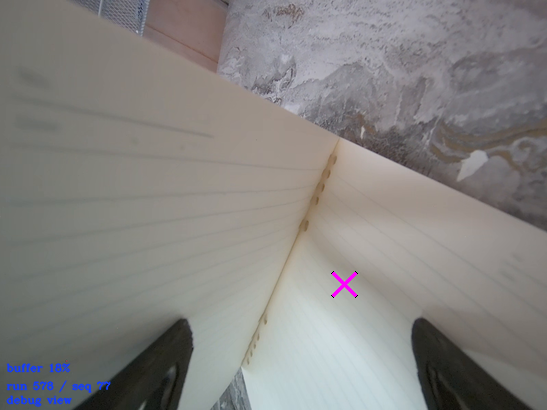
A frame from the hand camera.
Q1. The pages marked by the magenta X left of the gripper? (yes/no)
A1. No

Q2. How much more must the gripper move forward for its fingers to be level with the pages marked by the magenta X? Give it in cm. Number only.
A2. 3.3

